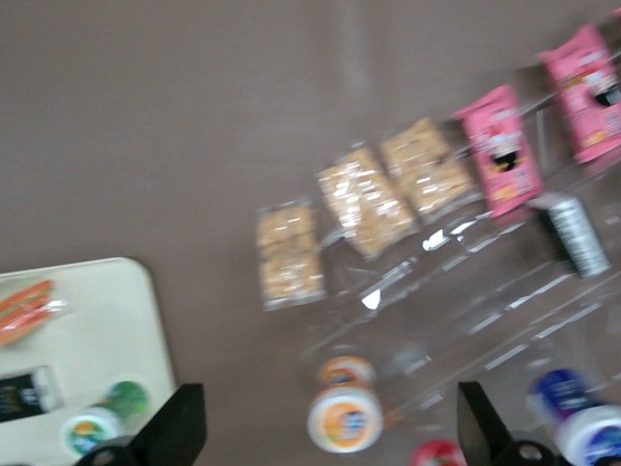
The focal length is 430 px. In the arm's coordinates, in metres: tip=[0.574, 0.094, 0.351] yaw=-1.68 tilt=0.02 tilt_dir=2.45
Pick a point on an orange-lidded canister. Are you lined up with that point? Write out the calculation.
Orange-lidded canister: pixel (344, 418)
Where the gripper would land: (358, 244)
Offset right in the image ≈ -0.011 m
Offset up in the image ≈ -0.129 m
Image right, in the arm's axes = (cos(yaw), sin(yaw)) = (cos(-1.68), sin(-1.68)) = (-0.109, -0.994)
Image up, in the arm's axes = (-sin(yaw), cos(yaw)) = (0.994, -0.109)
Move = offset right × image right + offset up × image up = -0.011 × (-0.109, -0.994) + (-0.129) × (0.994, -0.109) = (-0.127, 0.025) m
New position = tip + move = (0.574, 0.094) + (-0.127, 0.025) = (0.447, 0.119) m
Distance to move = √((-0.127)² + 0.025²) = 0.129 m
Lined up (within 0.02 m)? 0.129 ≥ 0.02, so no
